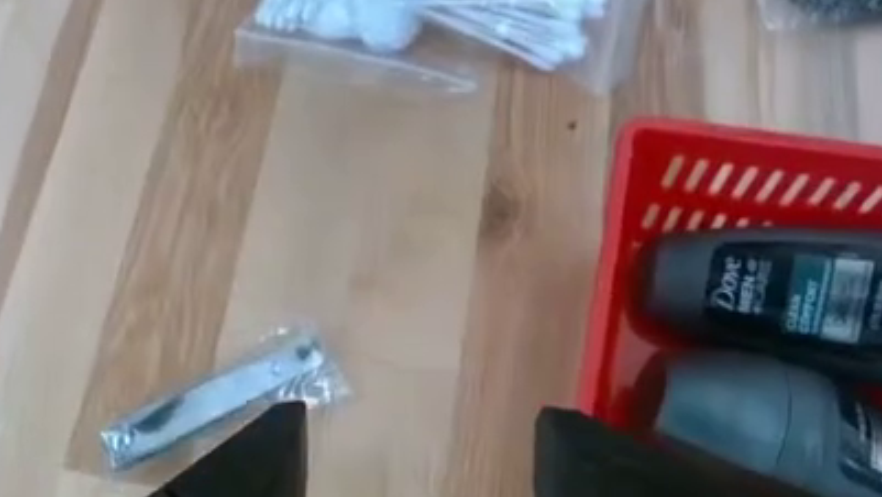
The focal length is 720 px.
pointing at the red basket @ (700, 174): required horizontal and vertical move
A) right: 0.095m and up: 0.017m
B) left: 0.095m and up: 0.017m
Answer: A
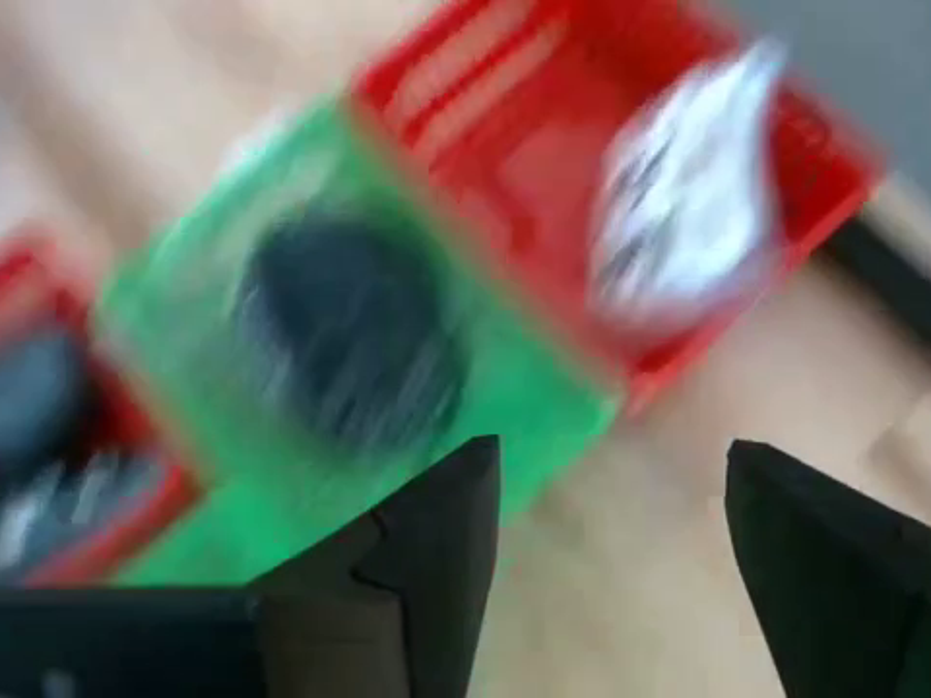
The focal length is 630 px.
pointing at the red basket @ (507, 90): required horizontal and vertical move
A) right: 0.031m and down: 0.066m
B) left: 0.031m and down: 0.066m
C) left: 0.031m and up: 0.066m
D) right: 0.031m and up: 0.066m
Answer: C
